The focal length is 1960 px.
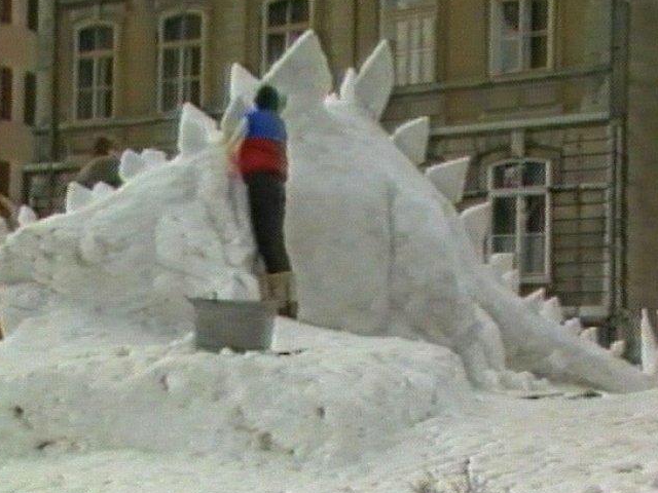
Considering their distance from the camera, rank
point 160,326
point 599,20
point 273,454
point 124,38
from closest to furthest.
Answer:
point 273,454, point 160,326, point 599,20, point 124,38

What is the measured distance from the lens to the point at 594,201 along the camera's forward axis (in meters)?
23.6

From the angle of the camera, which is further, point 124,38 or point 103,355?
point 124,38

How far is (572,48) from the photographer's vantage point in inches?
955

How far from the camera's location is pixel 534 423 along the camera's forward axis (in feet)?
22.1

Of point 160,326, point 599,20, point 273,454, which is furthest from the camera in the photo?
point 599,20

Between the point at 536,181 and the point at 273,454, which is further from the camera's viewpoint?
the point at 536,181

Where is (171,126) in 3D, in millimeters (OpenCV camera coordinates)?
(-2203, -1672, 27342)

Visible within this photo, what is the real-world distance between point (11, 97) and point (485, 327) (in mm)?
27852

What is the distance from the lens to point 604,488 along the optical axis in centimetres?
550

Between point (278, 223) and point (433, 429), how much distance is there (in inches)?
56.1

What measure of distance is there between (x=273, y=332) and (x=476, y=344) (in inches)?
47.0

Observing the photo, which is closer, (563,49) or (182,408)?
(182,408)

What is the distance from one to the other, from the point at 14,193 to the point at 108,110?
6.20m

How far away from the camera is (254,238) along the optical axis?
779 centimetres

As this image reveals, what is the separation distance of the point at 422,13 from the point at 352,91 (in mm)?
16732

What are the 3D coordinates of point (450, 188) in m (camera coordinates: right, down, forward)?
(0.58, -0.28, 9.33)

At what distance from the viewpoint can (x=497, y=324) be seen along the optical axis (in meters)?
8.74

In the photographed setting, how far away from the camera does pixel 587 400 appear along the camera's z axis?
292 inches

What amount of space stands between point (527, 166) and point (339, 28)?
3.51 metres

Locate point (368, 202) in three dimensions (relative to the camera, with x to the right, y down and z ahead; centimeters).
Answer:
(17, -18, 824)

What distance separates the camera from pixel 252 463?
629 cm

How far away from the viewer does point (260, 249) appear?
7.75 metres
